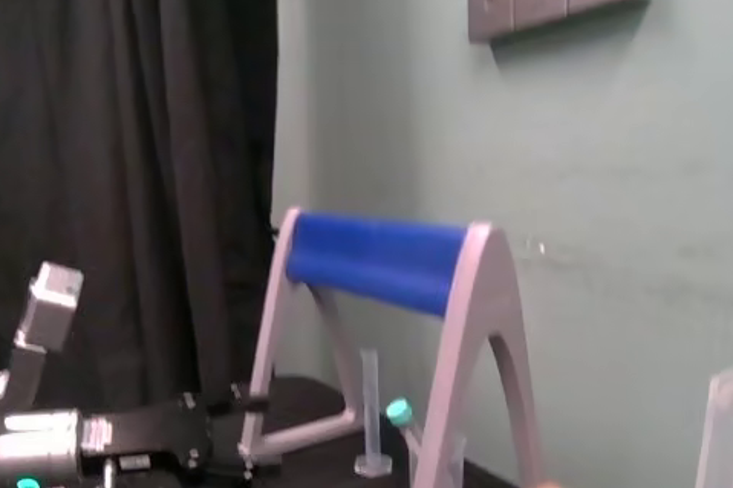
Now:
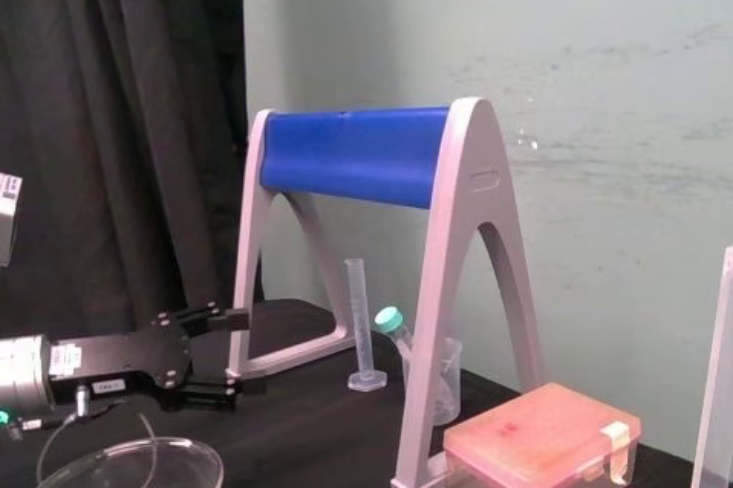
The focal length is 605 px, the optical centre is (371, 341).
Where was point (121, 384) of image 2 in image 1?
[146, 461]
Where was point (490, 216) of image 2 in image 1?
[499, 327]
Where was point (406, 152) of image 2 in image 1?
[424, 263]
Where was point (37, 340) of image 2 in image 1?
[73, 414]
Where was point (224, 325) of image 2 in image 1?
[245, 408]
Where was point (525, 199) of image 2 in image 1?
[531, 296]
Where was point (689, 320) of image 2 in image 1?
[684, 424]
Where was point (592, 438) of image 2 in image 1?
out of view
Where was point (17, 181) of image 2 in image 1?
[79, 277]
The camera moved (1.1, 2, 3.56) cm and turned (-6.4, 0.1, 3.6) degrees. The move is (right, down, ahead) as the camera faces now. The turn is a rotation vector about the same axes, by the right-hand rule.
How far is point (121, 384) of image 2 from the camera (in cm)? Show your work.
In image 1: (146, 461)
Lens distortion: small
Corrected for the turn = (146, 461) rotated by (6.4, -0.1, -3.6) degrees = (154, 406)
Parallax in x = 154 - 121 = 33 px
Pixels from centre = 154 - 371 = -217 px
Depth = (focal length * move right - pixels from centre * move ahead) / parallax = (605 * 1.1 - (-217) * 3.56) / 33 = (665.5 - (-772.52)) / 33 = 1438.02 / 33 = 43.6 cm
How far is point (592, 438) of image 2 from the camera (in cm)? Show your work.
In image 1: out of view, so can't triangulate
Estimated depth: about 40.8 cm
